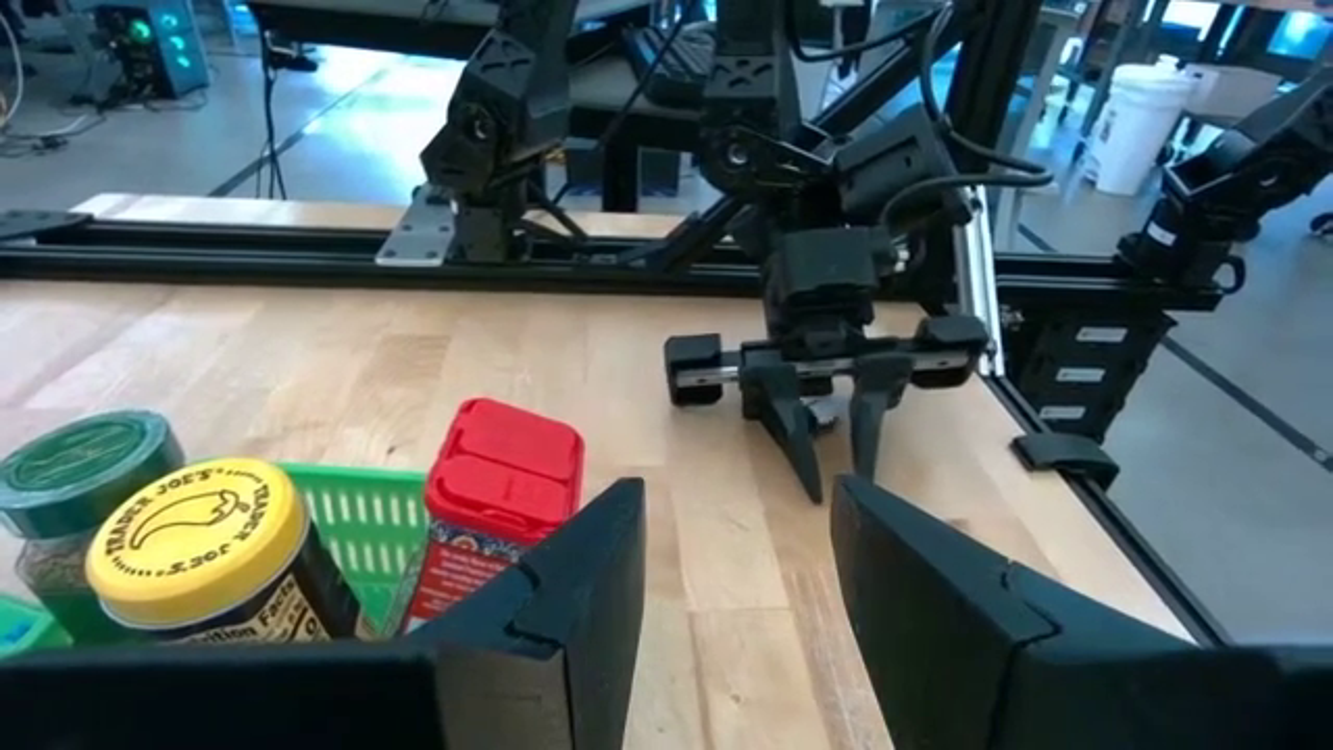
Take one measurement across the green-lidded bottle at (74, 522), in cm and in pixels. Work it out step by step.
Real span ≈ 5.9 cm
Edge pixels: (50, 612), (105, 415)
Apparent span = √((105 - 50)² + (612 - 415)²) = 205 px
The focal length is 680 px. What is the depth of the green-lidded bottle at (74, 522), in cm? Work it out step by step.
Depth = focal length × real span / apparent span = 680 × 5.9 / 205 = 19.6 cm
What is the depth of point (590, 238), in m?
0.567
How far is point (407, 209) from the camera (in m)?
0.586
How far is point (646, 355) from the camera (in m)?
0.468
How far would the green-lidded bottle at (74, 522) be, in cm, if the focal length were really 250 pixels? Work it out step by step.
Depth = focal length × real span / apparent span = 250 × 5.9 / 205 = 7.2 cm
